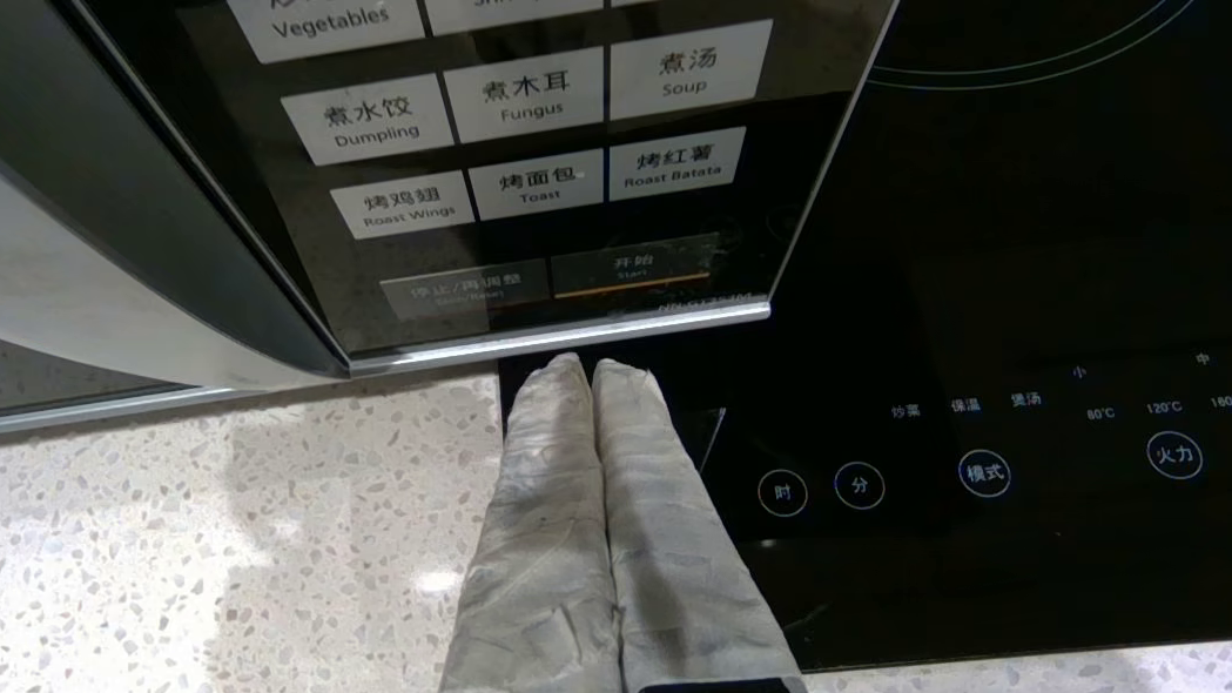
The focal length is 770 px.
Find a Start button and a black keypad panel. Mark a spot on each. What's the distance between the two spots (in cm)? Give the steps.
Start button: pixel (631, 267), depth ≈ 15.7 cm
Black keypad panel: pixel (513, 141), depth ≈ 11.8 cm
Difference across the image ≈ 2.6 cm
Depth difference = 15.7 − 11.8 = 3.9 cm
Distance = √(difference across the image² + depth difference²) = √(2.6² + 3.9²) = 4.7 cm
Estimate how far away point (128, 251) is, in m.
0.10
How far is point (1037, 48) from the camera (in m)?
0.23
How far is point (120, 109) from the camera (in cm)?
10.0
